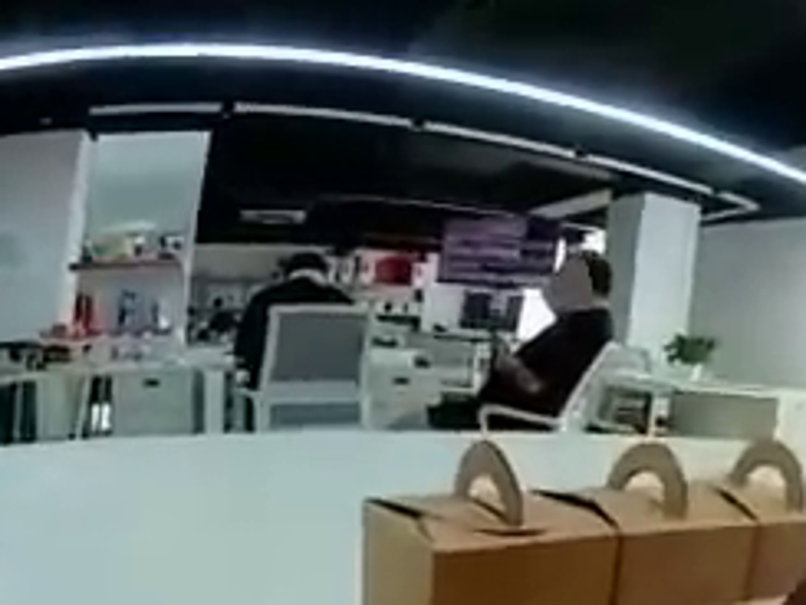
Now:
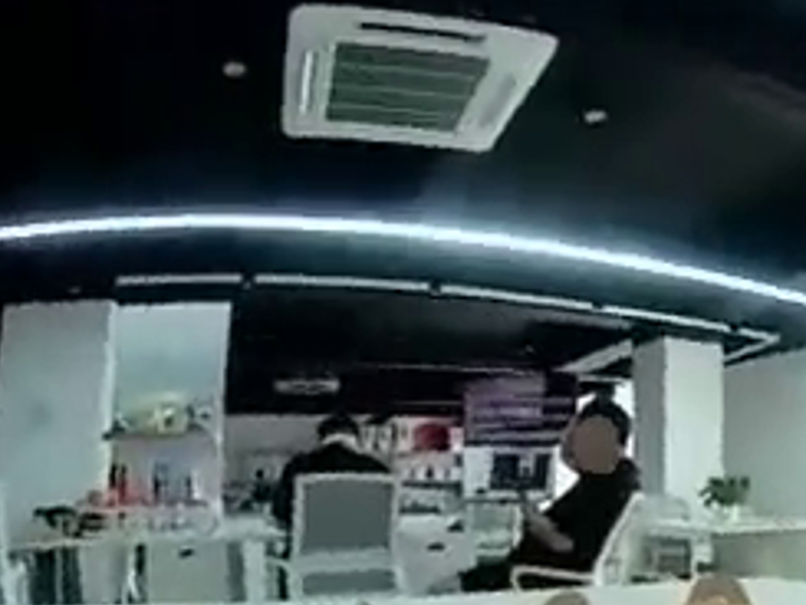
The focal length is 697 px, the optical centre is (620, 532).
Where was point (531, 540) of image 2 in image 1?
[499, 381]
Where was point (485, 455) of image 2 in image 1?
[456, 293]
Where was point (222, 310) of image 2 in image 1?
[199, 139]
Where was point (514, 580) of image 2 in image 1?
[482, 420]
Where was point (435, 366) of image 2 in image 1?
[405, 201]
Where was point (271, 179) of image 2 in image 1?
[267, 11]
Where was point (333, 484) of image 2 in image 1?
[308, 317]
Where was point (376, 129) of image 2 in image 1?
out of view
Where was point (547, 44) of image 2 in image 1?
out of view
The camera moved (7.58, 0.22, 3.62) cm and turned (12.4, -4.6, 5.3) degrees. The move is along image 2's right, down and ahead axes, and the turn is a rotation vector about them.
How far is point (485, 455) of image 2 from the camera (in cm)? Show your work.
Same point in image 1: (456, 293)
Lens distortion: too large to triangulate
Depth by eye ≈ 347.5 cm
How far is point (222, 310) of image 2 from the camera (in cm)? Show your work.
Same point in image 1: (199, 139)
Lens distortion: too large to triangulate
Depth by eye ≈ 344.7 cm
